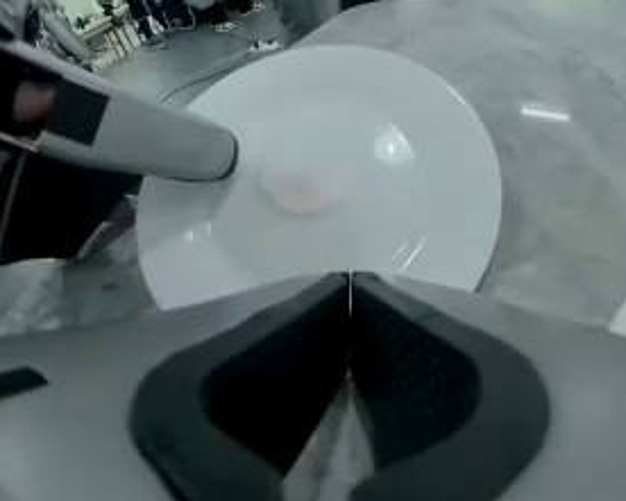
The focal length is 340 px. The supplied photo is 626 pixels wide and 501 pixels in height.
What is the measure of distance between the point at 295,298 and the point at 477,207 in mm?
73

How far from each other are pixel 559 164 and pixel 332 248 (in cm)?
10.7

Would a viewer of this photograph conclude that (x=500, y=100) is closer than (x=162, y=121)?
No

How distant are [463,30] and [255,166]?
21.3 centimetres

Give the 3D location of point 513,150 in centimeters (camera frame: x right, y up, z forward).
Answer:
(9.5, 4.1, 14.0)

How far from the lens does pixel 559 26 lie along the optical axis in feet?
0.610

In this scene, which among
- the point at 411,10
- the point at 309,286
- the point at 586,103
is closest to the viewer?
the point at 309,286

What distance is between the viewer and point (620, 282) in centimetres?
9.6

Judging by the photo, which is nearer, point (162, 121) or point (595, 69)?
point (162, 121)

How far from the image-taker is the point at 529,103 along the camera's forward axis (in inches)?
6.04

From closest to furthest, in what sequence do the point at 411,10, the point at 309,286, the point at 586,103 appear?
the point at 309,286 < the point at 586,103 < the point at 411,10

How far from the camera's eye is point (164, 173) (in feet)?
0.456

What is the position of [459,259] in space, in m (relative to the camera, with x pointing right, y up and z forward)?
(0.055, -0.006, 0.128)

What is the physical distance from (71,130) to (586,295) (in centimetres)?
18.6

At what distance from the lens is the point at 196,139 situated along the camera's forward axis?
0.461 feet

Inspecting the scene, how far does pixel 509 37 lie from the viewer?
196 millimetres

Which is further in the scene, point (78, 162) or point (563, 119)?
point (563, 119)

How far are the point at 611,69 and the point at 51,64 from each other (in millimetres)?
292

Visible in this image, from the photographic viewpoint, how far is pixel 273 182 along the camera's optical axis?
157mm

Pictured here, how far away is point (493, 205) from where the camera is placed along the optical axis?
11.6cm

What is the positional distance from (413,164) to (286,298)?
7.9 cm

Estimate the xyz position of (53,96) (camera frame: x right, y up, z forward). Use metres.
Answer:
(-0.095, 0.045, 0.100)

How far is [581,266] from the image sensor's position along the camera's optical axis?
0.104 meters
